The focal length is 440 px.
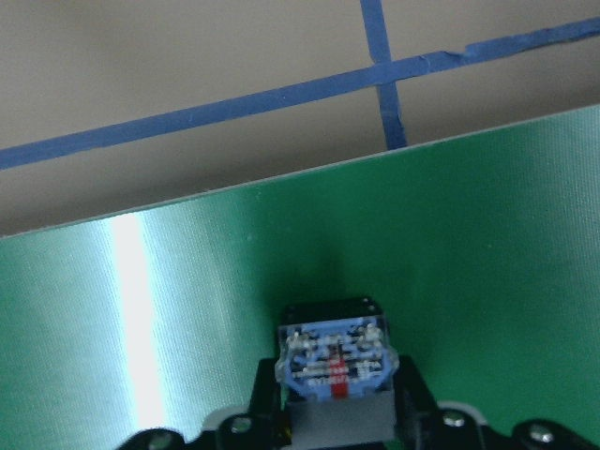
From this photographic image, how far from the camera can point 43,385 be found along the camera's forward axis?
16.4cm

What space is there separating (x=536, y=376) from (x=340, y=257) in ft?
0.273

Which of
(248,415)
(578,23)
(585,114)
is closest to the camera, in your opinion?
(248,415)

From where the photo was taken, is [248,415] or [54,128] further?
[54,128]

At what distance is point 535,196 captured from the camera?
15.3 cm

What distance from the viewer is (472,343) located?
0.517 feet

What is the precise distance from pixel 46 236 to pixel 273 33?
141 mm

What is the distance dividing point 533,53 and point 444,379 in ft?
0.542

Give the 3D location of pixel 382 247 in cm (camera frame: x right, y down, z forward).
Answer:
(2.9, 0.8, 15.6)

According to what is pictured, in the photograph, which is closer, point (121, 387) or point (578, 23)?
point (121, 387)

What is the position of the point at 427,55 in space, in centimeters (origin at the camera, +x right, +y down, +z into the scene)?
(6.2, -8.4, 21.7)

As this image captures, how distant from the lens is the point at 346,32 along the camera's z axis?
21.8cm

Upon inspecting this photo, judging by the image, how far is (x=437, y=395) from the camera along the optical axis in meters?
0.160

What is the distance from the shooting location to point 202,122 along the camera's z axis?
22.3 centimetres

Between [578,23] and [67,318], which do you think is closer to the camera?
[67,318]

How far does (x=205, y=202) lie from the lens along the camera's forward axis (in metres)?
0.156

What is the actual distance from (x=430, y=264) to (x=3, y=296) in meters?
0.158

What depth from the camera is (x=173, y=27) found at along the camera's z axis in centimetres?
21.9

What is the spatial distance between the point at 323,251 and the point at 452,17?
0.143 m

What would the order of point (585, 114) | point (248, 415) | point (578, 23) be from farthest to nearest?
point (578, 23)
point (585, 114)
point (248, 415)

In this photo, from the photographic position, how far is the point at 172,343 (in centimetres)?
16.2

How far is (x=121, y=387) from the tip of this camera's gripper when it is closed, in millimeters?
80

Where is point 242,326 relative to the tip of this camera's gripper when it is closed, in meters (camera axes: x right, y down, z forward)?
(-0.034, -0.020, 0.000)

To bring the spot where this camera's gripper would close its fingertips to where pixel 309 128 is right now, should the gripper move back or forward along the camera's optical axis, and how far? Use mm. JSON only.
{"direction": "forward", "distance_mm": 62}

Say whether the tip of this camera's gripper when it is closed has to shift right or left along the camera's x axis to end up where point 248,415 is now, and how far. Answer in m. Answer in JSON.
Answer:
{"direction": "left", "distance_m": 0.026}

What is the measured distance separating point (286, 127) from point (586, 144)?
0.427 feet

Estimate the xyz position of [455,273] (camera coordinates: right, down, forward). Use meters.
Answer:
(0.055, 0.017, 0.156)
